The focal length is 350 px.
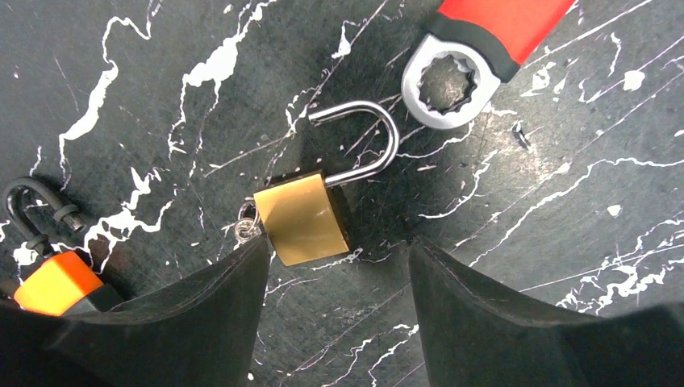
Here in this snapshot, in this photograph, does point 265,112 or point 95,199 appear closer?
point 265,112

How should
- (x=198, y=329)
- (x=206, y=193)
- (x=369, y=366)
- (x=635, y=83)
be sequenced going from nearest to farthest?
(x=198, y=329) < (x=635, y=83) < (x=206, y=193) < (x=369, y=366)

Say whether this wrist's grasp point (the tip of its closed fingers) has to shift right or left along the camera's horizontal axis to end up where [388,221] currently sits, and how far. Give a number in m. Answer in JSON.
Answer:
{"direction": "right", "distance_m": 0.022}

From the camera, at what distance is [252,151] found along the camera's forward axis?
0.500 feet

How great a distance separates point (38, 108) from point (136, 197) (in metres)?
0.06

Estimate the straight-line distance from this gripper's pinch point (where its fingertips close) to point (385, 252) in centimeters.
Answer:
2.4

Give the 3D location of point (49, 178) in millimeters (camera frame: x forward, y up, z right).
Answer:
(175, 9, -149)

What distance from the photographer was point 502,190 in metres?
0.14

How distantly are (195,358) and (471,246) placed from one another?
11.7 cm

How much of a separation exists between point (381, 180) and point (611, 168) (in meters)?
0.09

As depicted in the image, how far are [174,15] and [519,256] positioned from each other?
0.17 m

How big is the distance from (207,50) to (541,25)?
12.1cm

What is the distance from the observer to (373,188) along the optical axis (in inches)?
5.87

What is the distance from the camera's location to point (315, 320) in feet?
0.59

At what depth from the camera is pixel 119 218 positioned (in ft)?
0.58

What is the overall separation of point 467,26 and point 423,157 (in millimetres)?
50

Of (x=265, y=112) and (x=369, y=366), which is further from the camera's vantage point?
(x=369, y=366)

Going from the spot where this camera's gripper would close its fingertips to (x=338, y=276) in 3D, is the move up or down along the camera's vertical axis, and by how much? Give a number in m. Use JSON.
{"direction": "down", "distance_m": 0.019}

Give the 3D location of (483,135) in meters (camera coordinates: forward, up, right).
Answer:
(0.134, 0.024, 0.054)

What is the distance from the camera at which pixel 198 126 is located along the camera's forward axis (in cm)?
15.2

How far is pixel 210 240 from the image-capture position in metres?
0.17

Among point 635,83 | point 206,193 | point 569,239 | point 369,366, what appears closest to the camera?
point 635,83

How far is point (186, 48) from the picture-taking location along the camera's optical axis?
5.56 inches

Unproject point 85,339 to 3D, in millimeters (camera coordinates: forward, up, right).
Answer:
(46, -19, -34)

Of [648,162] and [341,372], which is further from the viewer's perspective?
[341,372]

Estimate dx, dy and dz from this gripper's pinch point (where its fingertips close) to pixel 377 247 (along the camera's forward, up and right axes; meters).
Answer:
(0.009, -0.004, 0.018)

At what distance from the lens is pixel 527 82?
0.13 meters
